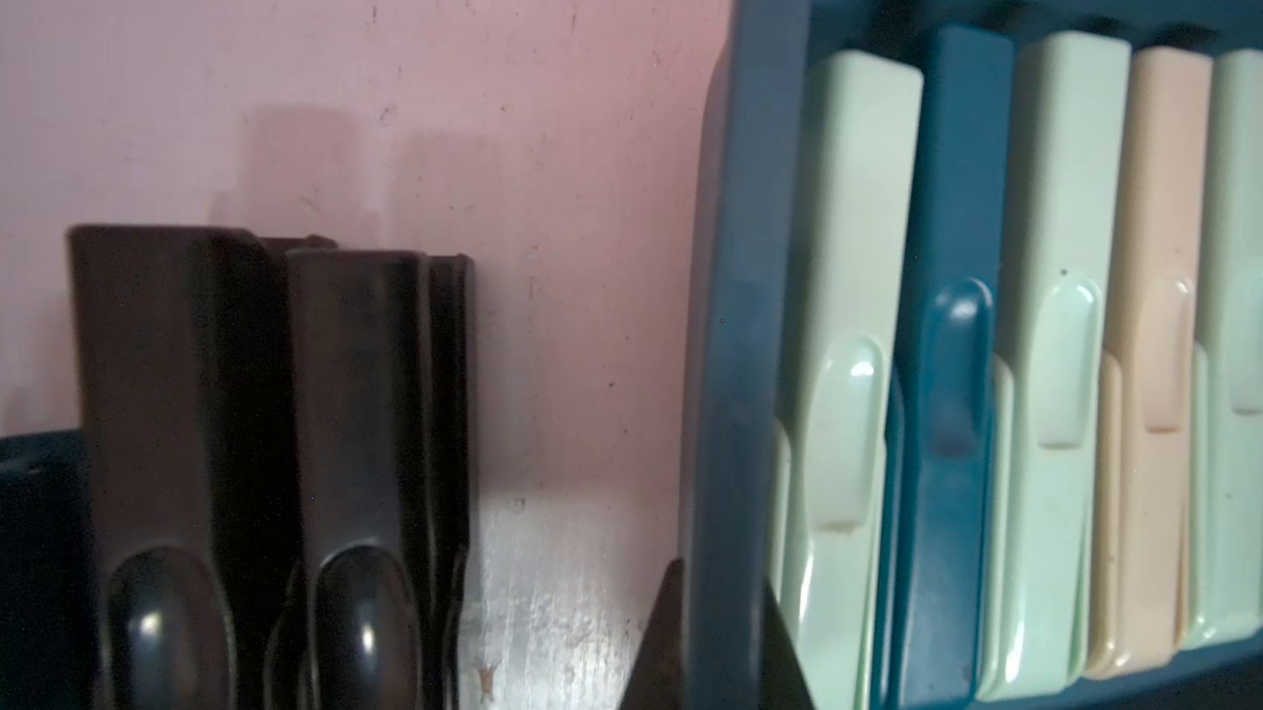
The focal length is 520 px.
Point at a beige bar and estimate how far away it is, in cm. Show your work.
Pixel: (1143, 460)
Edges: (1131, 671), (1166, 48)
Span in the image = √((1166 - 1131)² + (671 - 48)²) = 624 px
Real span ≈ 13.9 cm
Distance = focal length · real span / span in the image = 520 · 13.9 / 624 = 11.6 cm
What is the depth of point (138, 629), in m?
0.078
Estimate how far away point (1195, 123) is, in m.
0.122
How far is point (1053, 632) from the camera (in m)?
0.121
